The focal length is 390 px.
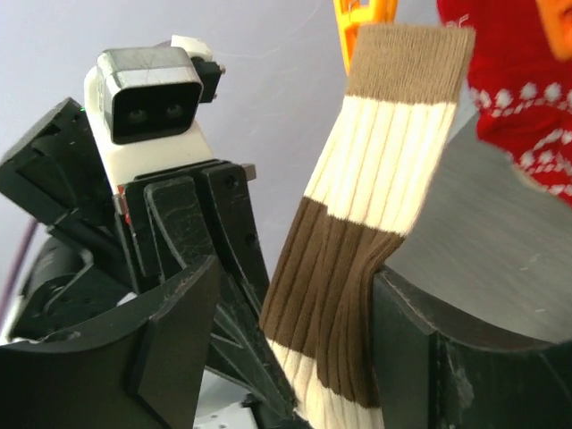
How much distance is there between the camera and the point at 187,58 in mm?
186

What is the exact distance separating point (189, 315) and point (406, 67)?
0.345ft

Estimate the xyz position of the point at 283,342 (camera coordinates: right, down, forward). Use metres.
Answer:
(-0.001, 0.054, 0.163)

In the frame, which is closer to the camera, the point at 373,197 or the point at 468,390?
the point at 468,390

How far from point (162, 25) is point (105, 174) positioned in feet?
1.123

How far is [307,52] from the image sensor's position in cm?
58.8

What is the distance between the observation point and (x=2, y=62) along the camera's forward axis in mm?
464

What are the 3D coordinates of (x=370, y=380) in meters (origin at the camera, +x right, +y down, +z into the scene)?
(0.030, 0.059, 0.136)

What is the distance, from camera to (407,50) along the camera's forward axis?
0.419ft

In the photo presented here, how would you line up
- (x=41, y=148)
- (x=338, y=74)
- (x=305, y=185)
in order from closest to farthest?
1. (x=41, y=148)
2. (x=338, y=74)
3. (x=305, y=185)

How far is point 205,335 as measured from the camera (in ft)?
0.427

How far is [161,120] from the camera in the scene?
193 millimetres

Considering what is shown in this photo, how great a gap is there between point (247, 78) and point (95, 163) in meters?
0.379

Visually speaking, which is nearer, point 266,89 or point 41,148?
point 41,148

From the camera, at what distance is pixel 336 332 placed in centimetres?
14.0

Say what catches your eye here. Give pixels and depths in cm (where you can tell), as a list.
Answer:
- ribbed brown-and-cream sock (376,179): 13.3 cm
- orange clip (363,13)

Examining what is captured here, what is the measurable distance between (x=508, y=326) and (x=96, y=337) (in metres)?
0.502

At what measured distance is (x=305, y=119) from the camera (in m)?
0.639
